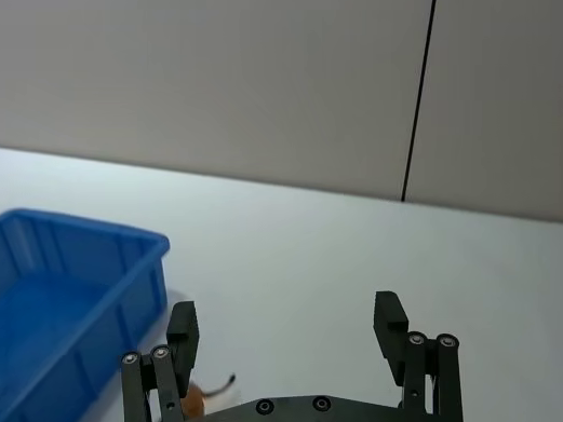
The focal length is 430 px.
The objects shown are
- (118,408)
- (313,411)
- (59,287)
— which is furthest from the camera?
(59,287)

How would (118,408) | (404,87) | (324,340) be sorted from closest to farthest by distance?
1. (118,408)
2. (324,340)
3. (404,87)

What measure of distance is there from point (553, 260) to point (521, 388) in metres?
0.191

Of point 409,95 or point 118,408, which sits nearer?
point 118,408

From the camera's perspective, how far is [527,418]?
0.996 feet

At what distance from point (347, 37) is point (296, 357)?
0.362 meters

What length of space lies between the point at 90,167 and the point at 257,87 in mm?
295

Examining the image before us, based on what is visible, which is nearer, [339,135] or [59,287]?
[59,287]

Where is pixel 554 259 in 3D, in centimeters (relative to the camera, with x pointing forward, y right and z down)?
(46.0, 29.3, 5.2)

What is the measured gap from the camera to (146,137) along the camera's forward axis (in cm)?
64.1

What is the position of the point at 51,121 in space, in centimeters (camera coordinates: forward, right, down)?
(67.6, -37.3, -14.6)

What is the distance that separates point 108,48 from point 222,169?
233 mm

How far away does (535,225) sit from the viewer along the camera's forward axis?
1.707 feet

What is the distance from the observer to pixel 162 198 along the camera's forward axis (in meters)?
0.573

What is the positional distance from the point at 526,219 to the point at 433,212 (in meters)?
0.112

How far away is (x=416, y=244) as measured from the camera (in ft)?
1.591

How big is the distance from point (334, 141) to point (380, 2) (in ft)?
0.576

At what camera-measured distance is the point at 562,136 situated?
481 millimetres

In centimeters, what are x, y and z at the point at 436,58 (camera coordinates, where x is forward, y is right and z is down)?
(48.0, 17.5, -17.3)

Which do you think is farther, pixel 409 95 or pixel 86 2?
pixel 86 2

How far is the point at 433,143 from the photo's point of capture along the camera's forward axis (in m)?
0.529

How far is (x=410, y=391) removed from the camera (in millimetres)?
126

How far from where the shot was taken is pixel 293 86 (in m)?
0.543
